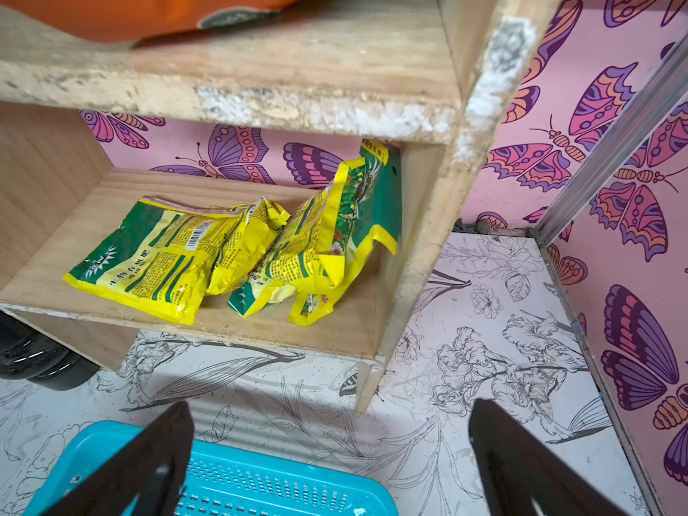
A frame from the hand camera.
[request] Along the viewing direction, how far away is pixel (29, 451) in millimetres? Digits only.
[reply] 379
[request] How far into the scene is pixel (145, 173), counting from the camera in millimetres? Digits only.
[reply] 377
[request] I need to know: is pixel (293, 477) over 600 mm from the camera?
[reply] No.
[request] Pixel (124, 415) — depth in millimetres? Digits only.
[reply] 408
